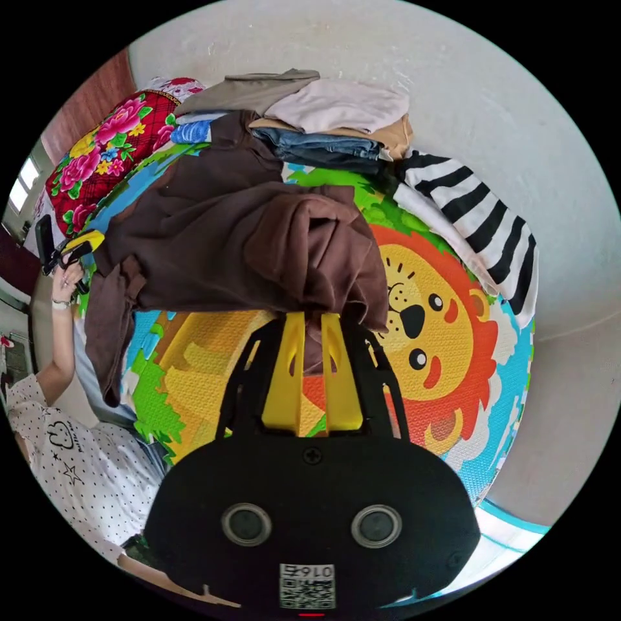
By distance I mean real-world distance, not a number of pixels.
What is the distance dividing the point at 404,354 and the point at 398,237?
22.8 cm

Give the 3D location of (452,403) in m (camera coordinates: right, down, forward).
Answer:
(0.243, 0.153, 0.235)

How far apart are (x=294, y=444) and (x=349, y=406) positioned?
0.026 meters

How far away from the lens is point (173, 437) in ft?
0.668

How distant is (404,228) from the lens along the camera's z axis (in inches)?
13.14

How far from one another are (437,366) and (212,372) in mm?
356

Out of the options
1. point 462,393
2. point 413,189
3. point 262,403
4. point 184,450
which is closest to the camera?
point 262,403

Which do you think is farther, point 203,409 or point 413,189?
point 413,189

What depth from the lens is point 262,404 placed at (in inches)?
2.53

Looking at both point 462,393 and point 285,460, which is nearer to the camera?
point 285,460

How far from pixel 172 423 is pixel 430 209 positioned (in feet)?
2.020

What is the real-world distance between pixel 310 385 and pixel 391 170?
0.467 m

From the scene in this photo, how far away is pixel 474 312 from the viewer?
288 mm

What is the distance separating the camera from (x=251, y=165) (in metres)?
0.334

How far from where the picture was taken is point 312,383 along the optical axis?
0.239 meters

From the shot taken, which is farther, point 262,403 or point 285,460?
point 262,403

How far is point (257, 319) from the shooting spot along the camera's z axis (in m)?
0.259

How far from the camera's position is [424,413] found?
231 mm

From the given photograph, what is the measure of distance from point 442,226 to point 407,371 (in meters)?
0.298

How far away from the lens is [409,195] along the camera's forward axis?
0.969 feet

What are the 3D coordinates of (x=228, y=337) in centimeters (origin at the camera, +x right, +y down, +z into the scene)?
(-12.4, 3.3, 25.3)

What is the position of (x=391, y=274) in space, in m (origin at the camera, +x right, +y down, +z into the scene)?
(0.141, -0.071, 0.297)

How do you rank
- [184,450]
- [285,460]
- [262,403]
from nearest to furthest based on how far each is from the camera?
[285,460]
[262,403]
[184,450]
